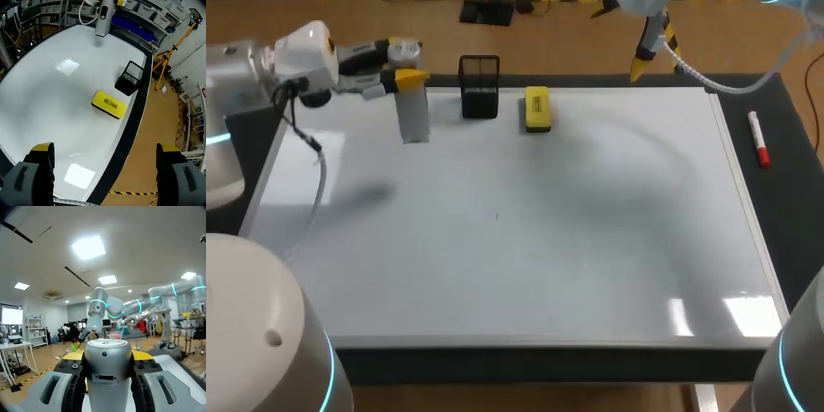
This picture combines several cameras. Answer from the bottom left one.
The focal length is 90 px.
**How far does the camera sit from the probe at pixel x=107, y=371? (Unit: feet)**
0.2

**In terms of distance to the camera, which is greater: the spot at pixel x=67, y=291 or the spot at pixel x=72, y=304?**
spot at pixel x=72, y=304

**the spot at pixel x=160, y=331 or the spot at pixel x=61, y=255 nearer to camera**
spot at pixel x=61, y=255

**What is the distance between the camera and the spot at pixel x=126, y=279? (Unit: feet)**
11.2

